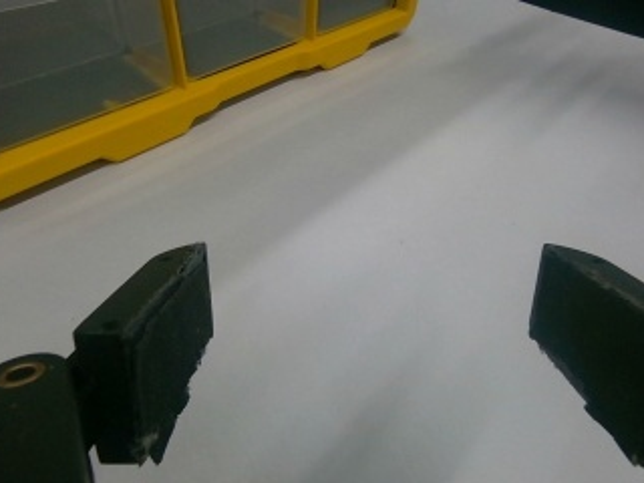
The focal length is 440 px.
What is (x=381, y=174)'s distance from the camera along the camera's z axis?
0.928 feet

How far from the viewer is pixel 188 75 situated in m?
0.287

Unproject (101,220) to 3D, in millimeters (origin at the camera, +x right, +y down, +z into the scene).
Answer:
(-119, -11, 238)

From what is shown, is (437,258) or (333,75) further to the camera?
(333,75)

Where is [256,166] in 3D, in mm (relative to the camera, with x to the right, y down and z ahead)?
(-41, -48, 279)

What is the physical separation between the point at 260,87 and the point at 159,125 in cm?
9.7

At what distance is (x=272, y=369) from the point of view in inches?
7.40

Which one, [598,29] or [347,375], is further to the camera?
[598,29]

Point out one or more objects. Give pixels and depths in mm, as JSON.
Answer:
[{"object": "yellow organiser case", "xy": [111, 121], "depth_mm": 259}]

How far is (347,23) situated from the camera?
376 mm

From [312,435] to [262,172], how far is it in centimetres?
16.2

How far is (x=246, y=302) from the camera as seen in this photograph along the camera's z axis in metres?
0.210

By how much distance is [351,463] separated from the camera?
6.48 inches

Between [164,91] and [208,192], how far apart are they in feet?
0.255

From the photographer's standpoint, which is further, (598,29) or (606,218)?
(598,29)

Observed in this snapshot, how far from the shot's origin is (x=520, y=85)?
379 mm

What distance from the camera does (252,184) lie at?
26.7cm

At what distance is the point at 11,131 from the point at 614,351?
0.273 meters
